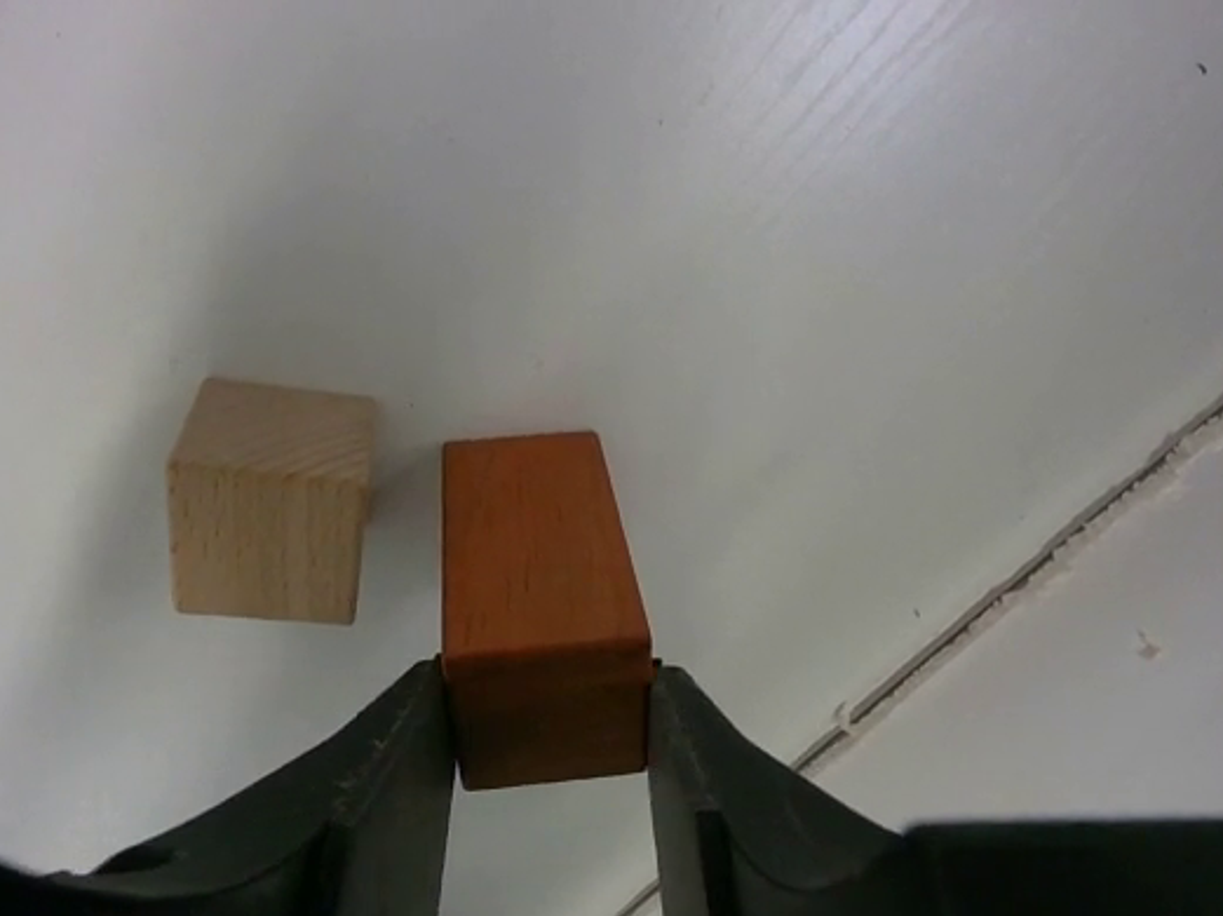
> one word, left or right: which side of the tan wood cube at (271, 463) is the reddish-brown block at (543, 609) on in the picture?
right
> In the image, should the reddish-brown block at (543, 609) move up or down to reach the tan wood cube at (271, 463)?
up
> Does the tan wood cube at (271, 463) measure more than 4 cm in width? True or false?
false
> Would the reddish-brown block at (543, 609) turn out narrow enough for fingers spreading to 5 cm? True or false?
true
